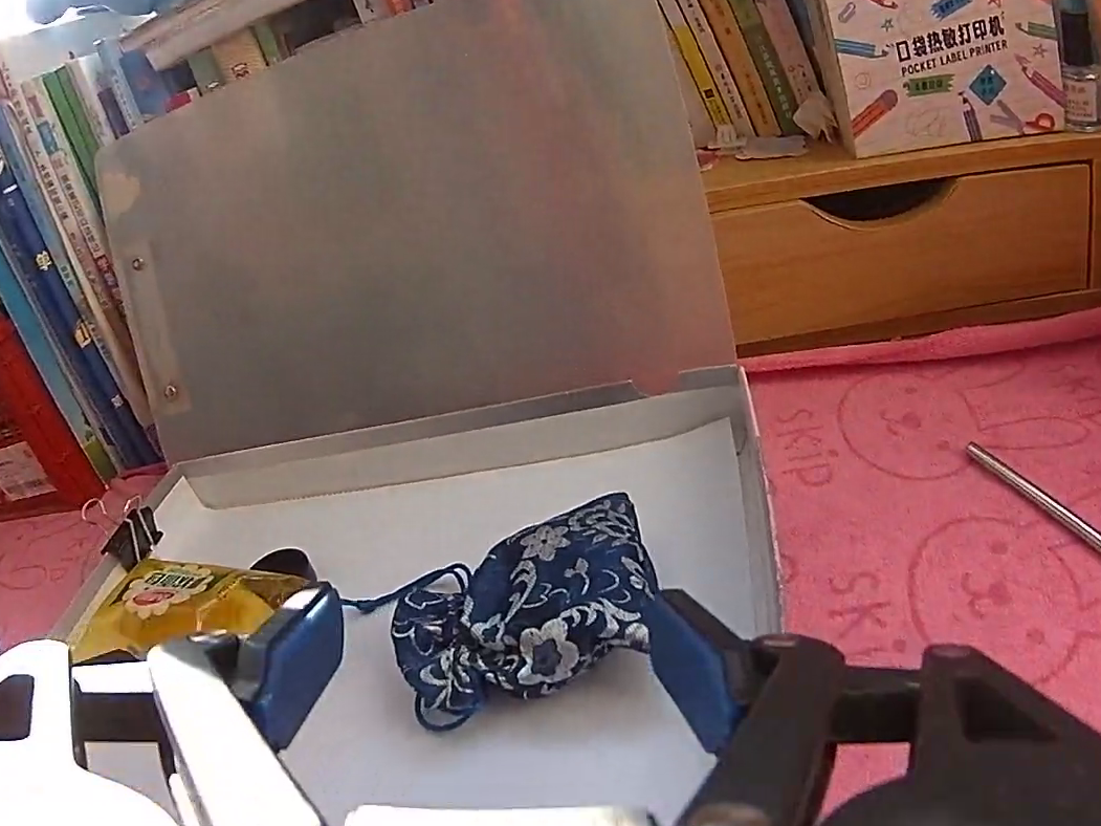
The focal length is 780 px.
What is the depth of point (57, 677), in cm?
7.6
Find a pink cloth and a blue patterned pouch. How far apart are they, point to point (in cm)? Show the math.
Pink cloth: pixel (905, 547), depth ≈ 25.0 cm
Blue patterned pouch: pixel (562, 594), depth ≈ 23.5 cm
Gap in the image plane ≈ 12.6 cm
Depth gap = 25.0 − 23.5 = 1.5 cm
Straight-line distance = √(gap in the image plane² + depth gap²) = √(12.6² + 1.5²) = 12.7 cm
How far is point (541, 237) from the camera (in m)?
0.34
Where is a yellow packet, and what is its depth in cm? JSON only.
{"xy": [166, 599], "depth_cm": 26.9}
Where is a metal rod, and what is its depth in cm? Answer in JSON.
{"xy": [1015, 480], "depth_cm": 24.9}
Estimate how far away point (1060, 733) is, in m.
0.06
